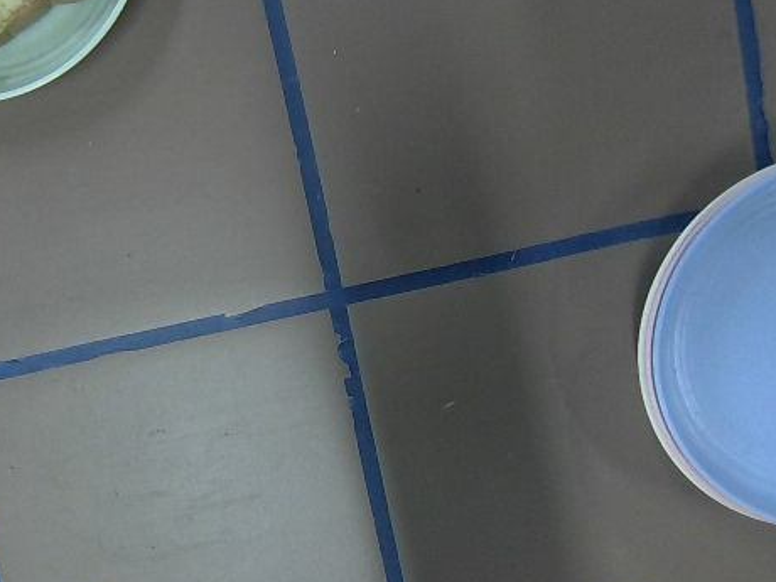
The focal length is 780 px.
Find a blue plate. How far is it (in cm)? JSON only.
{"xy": [729, 321], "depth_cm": 42.9}
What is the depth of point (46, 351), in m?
0.460
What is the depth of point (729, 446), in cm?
43.6
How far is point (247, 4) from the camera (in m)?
0.426
